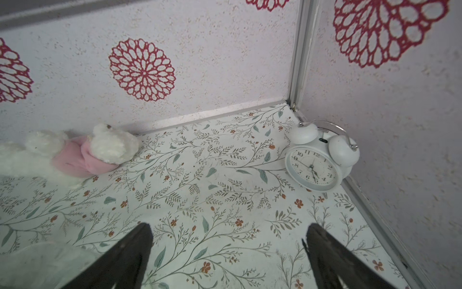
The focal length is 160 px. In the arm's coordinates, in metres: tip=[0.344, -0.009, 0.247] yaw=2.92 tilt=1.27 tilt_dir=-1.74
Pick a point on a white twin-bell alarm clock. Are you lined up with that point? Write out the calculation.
White twin-bell alarm clock: at (315, 163)
Where the gripper would land, going straight down: (254, 288)
Error right in the image: about 0.138 m
Error up in the image: about 0.163 m
Image right, in the arm's axes = (cos(yaw), sin(yaw)) = (cos(2.92), sin(2.92)) = (-0.976, 0.220)
Image up, in the arm's axes = (-sin(yaw), cos(yaw)) = (-0.220, -0.976)
Move = error right * image right + error up * image up = 0.138 * (-0.976, 0.220) + 0.163 * (-0.220, -0.976) = (-0.171, -0.129) m
New position = tip + move = (0.344, -0.009) + (-0.171, -0.129) = (0.173, -0.138) m
Distance to move = sqrt((-0.171)^2 + (-0.129)^2) = 0.214 m
Lined up (within 0.02 m)? 0.214 >= 0.02, so no
